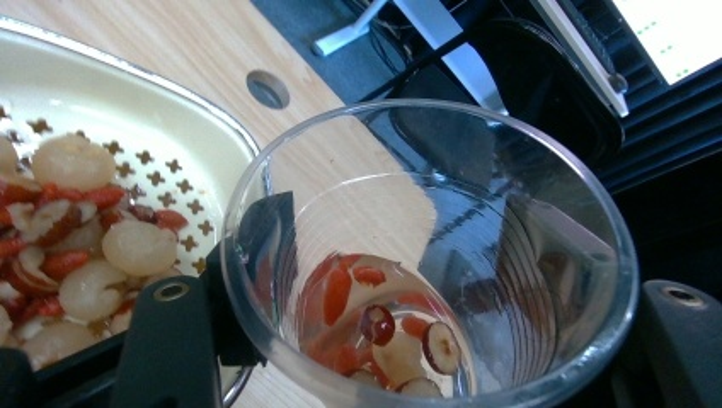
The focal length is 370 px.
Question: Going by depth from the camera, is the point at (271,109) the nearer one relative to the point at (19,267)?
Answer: Nope

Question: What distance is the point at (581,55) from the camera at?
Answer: 49.9 inches

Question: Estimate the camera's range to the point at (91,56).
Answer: 5.8 inches

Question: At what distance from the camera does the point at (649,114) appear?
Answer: 63.0 inches

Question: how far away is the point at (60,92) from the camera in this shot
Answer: 5.8 inches

